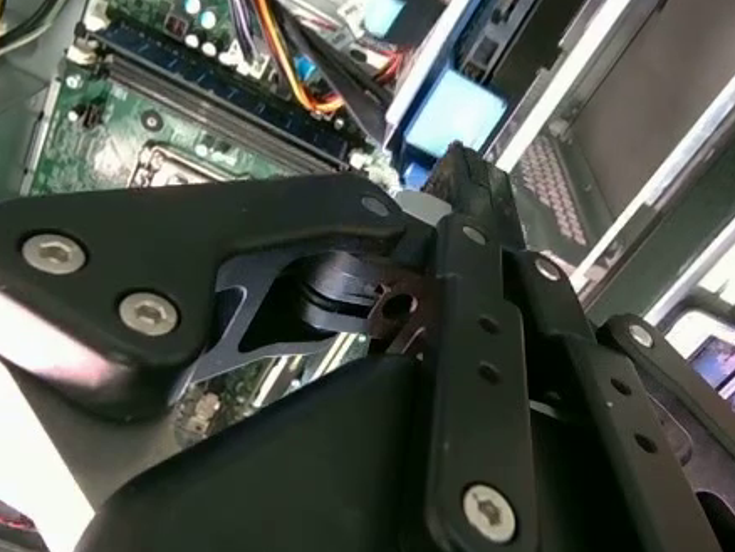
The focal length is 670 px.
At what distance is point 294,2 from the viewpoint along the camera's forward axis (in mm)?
338

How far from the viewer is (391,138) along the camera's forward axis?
0.221 metres

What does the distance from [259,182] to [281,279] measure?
0.056 feet

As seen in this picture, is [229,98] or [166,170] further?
[166,170]

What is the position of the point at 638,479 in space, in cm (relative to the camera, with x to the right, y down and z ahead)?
(3.1, 2.4, 7.6)

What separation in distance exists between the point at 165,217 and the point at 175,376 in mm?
25

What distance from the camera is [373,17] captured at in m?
0.136

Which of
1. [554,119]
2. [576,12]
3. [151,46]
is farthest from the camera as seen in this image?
[554,119]

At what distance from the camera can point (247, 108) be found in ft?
1.099

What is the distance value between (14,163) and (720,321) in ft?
1.422

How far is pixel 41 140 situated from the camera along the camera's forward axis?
386 millimetres

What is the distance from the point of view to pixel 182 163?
0.378 metres

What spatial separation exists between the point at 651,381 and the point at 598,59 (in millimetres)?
271

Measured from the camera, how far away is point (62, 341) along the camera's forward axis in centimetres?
6.8

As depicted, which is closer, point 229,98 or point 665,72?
point 665,72

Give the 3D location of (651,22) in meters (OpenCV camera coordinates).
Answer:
(0.139, -0.124, 0.307)

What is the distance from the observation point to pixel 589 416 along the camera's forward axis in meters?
0.087

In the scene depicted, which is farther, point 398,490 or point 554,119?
point 554,119

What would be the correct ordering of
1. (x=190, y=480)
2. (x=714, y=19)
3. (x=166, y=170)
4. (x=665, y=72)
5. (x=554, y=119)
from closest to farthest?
(x=190, y=480) < (x=714, y=19) < (x=665, y=72) < (x=554, y=119) < (x=166, y=170)

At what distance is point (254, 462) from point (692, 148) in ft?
0.563

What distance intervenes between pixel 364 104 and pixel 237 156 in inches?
4.62

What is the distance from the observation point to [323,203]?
10.7 centimetres

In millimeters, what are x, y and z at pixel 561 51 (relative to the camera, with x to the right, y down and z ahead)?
(59, -68, 193)
